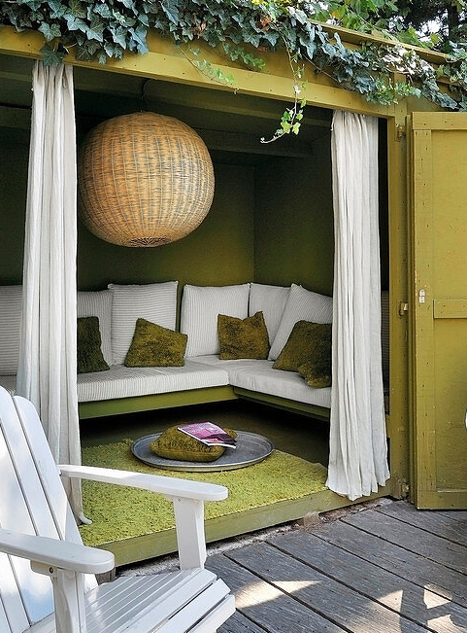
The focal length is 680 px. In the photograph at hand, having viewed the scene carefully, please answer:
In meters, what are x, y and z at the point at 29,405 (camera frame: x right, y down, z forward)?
(-0.73, 0.31, 2.45)

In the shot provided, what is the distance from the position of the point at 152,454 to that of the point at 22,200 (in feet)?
7.64

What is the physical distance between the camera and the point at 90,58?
280 cm

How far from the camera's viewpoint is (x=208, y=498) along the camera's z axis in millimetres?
2084

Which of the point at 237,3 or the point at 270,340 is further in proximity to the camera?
the point at 270,340

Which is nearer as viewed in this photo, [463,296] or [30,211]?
[30,211]

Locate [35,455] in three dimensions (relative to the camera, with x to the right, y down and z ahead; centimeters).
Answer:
(-68, 47, 238)

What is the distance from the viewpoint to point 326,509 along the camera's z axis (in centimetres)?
385

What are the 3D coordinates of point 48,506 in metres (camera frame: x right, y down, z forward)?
(-0.63, 0.63, 2.35)

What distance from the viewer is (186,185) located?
3.44 metres

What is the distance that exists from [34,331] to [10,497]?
34.5 inches

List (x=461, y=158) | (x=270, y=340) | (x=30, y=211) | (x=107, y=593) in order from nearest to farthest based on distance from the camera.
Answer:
(x=107, y=593) < (x=30, y=211) < (x=461, y=158) < (x=270, y=340)

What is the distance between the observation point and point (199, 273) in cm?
613

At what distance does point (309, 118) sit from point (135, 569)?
309 centimetres

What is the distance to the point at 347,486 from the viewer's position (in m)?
3.87

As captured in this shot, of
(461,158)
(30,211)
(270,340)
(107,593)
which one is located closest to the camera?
(107,593)

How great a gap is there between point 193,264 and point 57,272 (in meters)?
3.18

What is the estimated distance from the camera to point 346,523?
147 inches

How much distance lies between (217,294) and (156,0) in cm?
337

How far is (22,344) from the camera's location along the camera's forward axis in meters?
2.92

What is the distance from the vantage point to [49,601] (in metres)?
2.19

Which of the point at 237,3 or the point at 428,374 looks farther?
the point at 428,374

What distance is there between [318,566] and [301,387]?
164cm
